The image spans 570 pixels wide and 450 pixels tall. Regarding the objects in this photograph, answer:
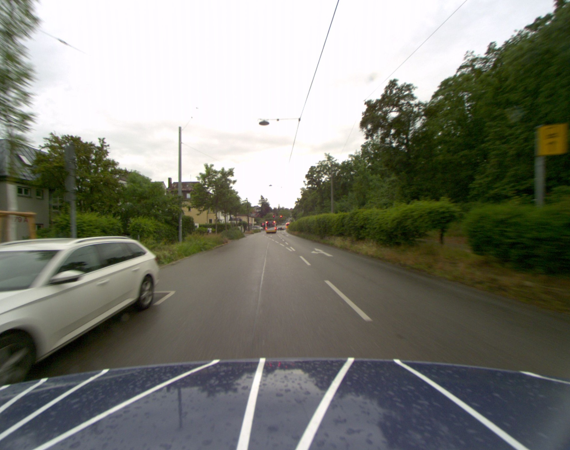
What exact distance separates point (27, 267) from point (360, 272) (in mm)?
8739

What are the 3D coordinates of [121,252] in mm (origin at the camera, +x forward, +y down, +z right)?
(4544, 499, -3022)

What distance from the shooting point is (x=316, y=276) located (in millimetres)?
8558

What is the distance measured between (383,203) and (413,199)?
8436 mm

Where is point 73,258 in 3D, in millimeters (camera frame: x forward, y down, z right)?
(3406, 467, -2968)

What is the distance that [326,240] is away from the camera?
2450 cm

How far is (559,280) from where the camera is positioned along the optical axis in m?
5.61

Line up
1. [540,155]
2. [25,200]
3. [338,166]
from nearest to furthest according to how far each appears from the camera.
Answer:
[540,155]
[25,200]
[338,166]

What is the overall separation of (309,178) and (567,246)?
55.7m

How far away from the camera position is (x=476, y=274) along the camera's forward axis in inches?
282

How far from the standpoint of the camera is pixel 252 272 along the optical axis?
955 cm

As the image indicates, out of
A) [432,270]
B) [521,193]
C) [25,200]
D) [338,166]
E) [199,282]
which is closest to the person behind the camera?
[199,282]

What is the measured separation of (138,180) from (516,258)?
77.8ft

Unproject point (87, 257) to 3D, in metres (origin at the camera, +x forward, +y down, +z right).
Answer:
(3.73, 0.49, -3.01)

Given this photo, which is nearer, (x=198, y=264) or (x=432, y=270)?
(x=432, y=270)

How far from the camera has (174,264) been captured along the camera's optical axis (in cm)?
1173

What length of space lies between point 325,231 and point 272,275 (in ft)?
53.9

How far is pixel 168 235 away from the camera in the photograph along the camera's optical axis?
2147cm

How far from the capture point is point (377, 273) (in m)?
9.24

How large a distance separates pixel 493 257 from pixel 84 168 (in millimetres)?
28396

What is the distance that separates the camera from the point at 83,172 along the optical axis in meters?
19.4

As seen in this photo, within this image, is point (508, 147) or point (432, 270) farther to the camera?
point (508, 147)

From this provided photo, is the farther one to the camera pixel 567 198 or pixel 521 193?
pixel 521 193
